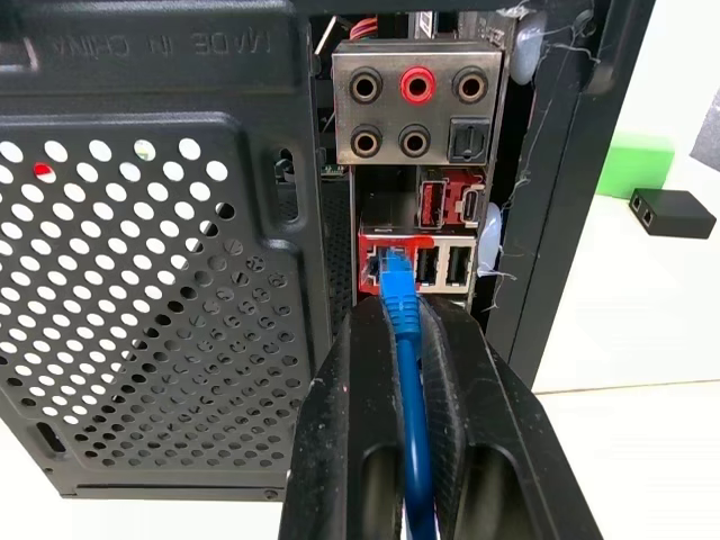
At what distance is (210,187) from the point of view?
109 millimetres

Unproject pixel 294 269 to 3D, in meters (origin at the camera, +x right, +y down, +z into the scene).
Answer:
(-0.017, 0.000, 0.123)

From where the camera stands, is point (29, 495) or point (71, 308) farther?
point (29, 495)

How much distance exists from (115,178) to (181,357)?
0.063m

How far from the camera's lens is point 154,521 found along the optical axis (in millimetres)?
187

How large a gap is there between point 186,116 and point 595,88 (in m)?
0.089

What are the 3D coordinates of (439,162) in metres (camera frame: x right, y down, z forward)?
(0.021, -0.026, 0.107)

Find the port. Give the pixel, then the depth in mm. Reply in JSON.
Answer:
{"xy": [372, 267], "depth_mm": 128}

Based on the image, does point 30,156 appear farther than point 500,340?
No

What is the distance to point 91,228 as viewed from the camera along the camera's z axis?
116mm

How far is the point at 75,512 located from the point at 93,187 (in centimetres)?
16.1

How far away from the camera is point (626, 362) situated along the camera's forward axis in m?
0.251

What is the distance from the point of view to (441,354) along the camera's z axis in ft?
0.234

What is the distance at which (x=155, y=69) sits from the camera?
93 mm

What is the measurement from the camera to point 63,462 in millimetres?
180

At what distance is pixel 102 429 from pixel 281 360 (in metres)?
0.082

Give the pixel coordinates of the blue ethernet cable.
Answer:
[404, 372]

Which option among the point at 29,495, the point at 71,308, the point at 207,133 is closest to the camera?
the point at 207,133

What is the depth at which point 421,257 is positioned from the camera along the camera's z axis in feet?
0.412
